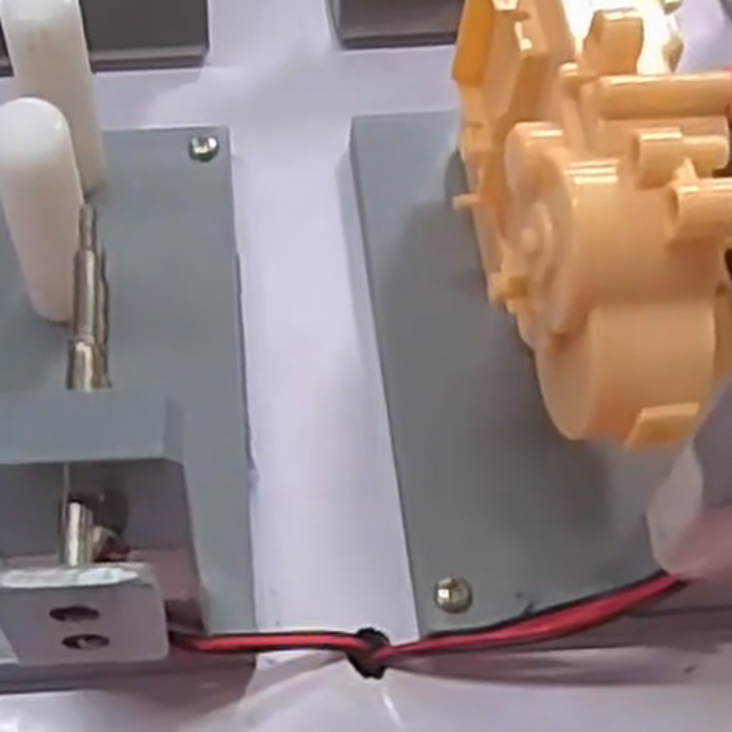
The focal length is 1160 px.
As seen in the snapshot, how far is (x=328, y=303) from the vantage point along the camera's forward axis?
0.249 m

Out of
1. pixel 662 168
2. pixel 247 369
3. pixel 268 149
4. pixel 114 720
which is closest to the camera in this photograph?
pixel 662 168

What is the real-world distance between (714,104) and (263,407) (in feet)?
0.344

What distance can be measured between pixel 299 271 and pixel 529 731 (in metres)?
0.104

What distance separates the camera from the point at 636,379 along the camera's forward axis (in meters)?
0.178

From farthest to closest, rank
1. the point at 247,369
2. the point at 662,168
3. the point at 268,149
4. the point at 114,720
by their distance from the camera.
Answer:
the point at 268,149 → the point at 247,369 → the point at 114,720 → the point at 662,168

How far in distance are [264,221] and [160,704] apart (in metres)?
0.107

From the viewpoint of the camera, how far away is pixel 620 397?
17.8 cm

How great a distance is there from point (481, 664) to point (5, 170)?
12.0cm

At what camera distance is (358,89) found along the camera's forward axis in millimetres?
282

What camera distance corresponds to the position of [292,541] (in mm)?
223

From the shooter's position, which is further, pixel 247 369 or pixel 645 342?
pixel 247 369

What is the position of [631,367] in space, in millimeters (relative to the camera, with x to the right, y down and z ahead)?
(39, 0, 177)

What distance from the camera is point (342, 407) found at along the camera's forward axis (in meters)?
0.237

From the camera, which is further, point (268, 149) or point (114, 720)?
point (268, 149)

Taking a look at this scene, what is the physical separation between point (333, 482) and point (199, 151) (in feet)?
0.264

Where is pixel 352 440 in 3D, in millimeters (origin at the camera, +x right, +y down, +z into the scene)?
(-3, 15, 234)

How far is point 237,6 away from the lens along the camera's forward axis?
0.292 m

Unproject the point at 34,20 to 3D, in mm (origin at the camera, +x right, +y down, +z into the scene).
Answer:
(-61, -64, 207)

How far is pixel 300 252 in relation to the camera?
256 millimetres

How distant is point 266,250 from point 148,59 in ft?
0.204

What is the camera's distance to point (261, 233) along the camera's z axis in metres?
0.257
